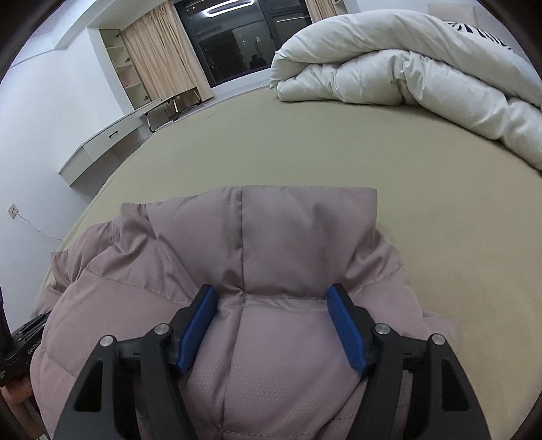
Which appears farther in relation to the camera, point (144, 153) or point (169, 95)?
point (169, 95)

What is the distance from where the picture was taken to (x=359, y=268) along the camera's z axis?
0.382 ft

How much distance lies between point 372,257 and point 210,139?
21.43 inches

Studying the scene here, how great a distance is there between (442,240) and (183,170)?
0.481 metres

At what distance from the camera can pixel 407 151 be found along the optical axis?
23.7 cm

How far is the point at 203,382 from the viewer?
0.067 meters

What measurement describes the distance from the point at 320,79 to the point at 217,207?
0.544 meters

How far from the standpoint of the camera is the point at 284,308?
0.374 ft

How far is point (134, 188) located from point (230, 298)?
0.543 meters

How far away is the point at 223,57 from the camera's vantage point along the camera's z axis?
2.144 meters

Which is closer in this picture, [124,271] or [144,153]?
[124,271]

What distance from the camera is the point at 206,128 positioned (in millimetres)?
664

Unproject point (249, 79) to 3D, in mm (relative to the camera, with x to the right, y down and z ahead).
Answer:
(-308, -2113, 2318)

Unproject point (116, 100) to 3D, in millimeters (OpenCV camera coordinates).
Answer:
(-1670, -1412, 1416)

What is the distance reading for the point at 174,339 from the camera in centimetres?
6.9

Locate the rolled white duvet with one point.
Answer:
(423,68)

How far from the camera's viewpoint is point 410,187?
19.2 centimetres
